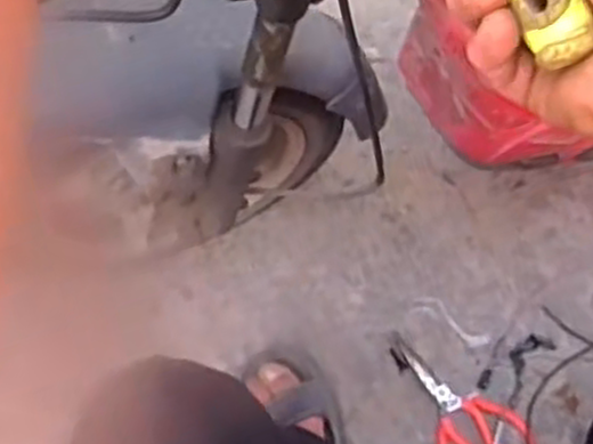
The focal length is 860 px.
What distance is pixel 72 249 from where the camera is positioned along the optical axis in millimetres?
951

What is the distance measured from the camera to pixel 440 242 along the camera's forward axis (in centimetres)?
103.5

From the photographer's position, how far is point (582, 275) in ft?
3.327

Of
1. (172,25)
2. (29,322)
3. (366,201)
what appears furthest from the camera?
(366,201)

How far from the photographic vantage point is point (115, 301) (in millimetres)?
981

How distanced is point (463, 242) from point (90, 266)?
1.430 feet

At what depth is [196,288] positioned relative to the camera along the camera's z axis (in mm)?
1014

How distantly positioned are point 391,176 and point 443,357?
0.735 feet

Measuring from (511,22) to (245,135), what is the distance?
0.389 metres

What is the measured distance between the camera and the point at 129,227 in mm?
871

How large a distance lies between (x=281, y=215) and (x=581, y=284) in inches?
14.22

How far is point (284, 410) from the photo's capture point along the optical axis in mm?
903

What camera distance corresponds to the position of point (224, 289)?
1014mm

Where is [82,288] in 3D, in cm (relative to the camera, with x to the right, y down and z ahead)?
(-23.7, 7.2, 97.0)

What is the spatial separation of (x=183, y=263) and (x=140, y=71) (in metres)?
0.415

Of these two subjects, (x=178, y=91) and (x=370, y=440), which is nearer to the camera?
(x=178, y=91)

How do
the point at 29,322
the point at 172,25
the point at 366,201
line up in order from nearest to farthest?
the point at 172,25
the point at 29,322
the point at 366,201

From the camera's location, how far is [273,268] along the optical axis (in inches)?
39.97

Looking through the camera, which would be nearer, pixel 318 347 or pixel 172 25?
pixel 172 25

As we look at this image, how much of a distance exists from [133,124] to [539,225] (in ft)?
1.935

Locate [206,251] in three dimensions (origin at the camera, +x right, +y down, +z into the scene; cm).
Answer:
(-10.5, 3.4, 102.4)

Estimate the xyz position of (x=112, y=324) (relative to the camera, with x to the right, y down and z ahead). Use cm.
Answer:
(-20.5, 11.3, 97.9)

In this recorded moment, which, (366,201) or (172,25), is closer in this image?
(172,25)
